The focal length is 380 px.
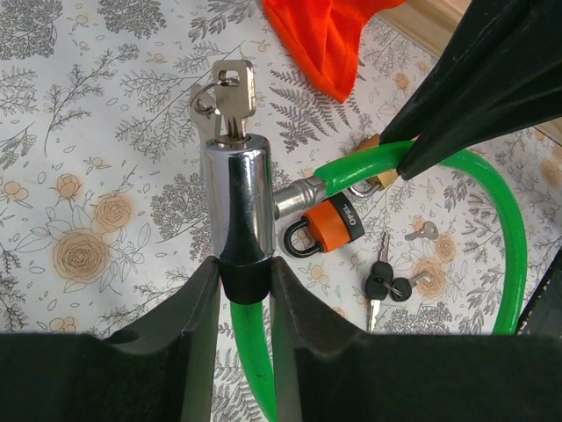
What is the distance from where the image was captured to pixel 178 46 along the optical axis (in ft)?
1.16

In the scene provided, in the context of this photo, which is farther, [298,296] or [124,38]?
[124,38]

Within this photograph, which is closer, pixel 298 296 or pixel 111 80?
pixel 298 296

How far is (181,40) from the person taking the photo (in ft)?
1.16

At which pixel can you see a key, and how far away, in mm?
(232,98), 115 mm

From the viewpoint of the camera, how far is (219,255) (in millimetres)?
128

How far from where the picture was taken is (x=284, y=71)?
15.44 inches

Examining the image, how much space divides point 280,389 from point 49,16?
1.190 feet

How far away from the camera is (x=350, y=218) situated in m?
0.35

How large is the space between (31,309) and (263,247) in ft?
0.72

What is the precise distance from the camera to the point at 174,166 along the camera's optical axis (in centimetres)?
32.0

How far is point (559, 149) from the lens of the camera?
53.5 centimetres

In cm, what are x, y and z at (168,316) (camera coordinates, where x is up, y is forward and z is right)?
(-2.4, 8.5, -2.6)

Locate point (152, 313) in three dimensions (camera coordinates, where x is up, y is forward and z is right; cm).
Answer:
(-2.4, 8.7, -3.1)

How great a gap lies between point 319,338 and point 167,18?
370 mm

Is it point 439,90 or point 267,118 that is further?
point 267,118

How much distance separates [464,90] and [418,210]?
0.29m

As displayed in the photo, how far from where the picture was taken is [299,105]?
387mm
